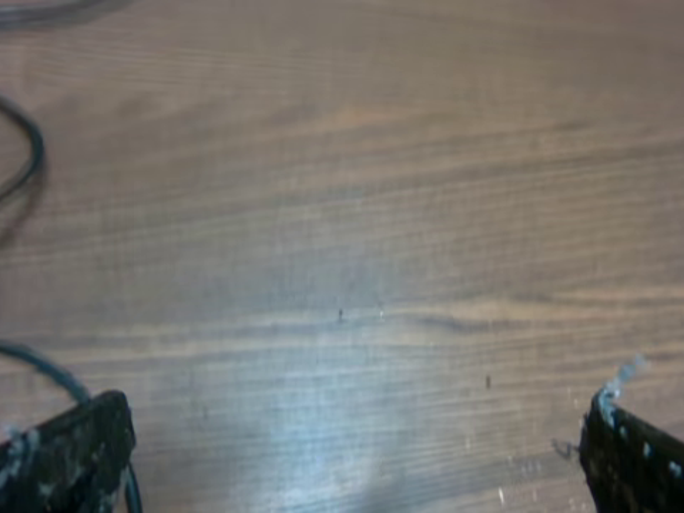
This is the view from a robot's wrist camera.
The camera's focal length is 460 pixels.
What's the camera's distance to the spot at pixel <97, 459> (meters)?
roughly 0.086 m
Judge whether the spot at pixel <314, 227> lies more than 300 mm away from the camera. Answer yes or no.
no
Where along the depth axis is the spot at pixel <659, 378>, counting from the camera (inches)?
roughly 8.9 in
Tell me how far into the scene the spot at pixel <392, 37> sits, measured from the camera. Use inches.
roughly 11.9 in
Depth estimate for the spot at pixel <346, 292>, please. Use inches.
roughly 8.3 in
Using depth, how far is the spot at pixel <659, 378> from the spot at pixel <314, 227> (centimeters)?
roughly 19.1 cm
